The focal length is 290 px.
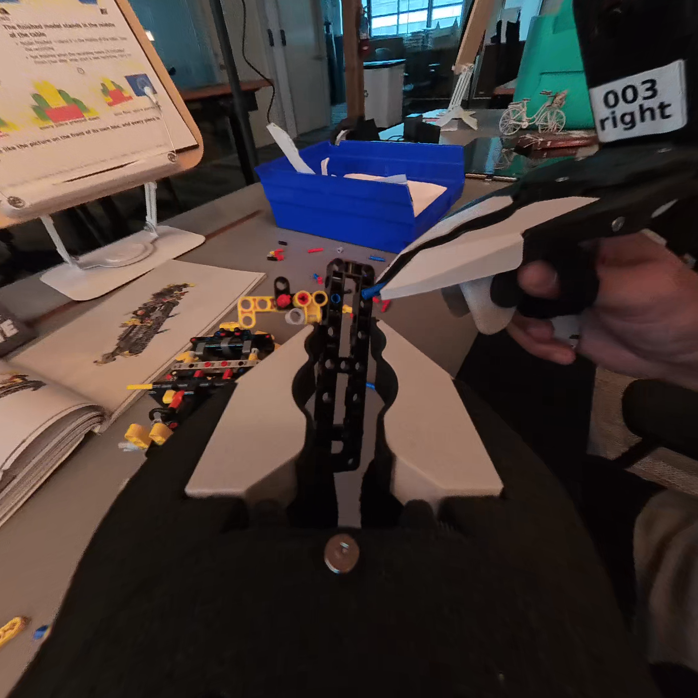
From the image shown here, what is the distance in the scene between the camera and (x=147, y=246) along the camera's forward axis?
52.3cm

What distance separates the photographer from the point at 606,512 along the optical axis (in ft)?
0.818

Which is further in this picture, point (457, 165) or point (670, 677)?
point (457, 165)

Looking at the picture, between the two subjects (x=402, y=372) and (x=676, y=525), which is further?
(x=676, y=525)

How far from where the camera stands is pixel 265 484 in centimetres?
6.5

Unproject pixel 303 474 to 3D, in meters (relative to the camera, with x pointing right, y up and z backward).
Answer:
(-0.011, -0.031, -0.072)

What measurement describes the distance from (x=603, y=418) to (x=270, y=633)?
4.180 ft

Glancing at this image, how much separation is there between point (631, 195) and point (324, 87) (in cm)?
636.3

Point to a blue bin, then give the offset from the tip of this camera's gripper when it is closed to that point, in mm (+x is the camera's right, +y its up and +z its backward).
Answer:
(358, 200), offset (14, 198, -266)

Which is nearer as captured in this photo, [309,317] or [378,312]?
[309,317]

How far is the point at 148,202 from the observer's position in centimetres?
49.6

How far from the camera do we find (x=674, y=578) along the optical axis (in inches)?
7.10

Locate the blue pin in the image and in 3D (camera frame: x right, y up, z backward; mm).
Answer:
(369,291), at (10, 28, -143)

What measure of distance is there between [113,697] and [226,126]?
250.6 cm

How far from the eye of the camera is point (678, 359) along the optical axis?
6.62 inches

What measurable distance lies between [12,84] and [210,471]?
532 mm

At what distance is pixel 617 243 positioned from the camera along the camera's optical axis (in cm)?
15.5

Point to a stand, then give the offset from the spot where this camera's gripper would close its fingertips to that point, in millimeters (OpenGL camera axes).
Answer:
[94, 94], offset (-323, 308, -219)

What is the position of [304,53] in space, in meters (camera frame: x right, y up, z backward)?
(-0.660, 4.349, -4.307)

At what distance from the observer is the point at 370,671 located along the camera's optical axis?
38mm
